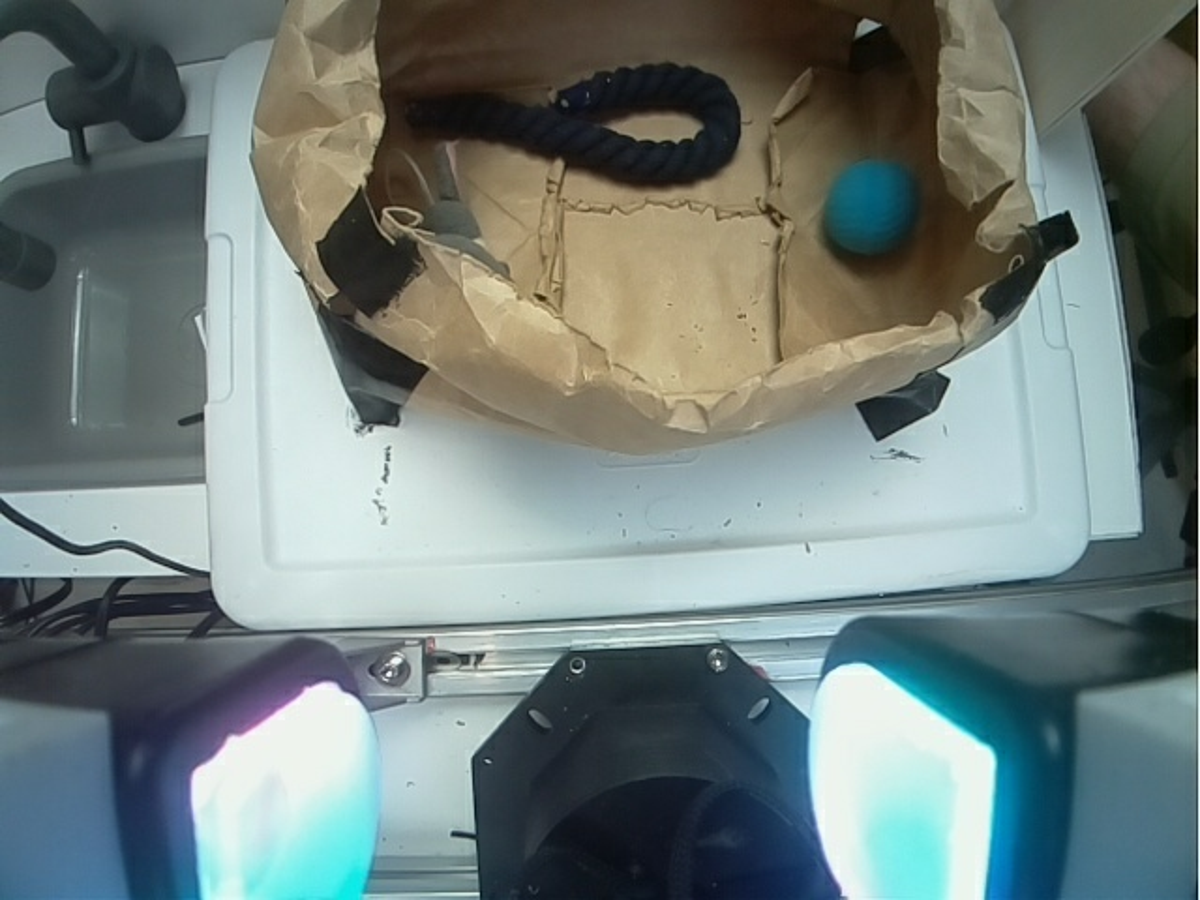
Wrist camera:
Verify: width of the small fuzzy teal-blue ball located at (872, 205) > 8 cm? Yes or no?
no
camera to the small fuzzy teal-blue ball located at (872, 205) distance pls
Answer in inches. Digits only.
9.8
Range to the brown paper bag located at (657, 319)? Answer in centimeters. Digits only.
28.7
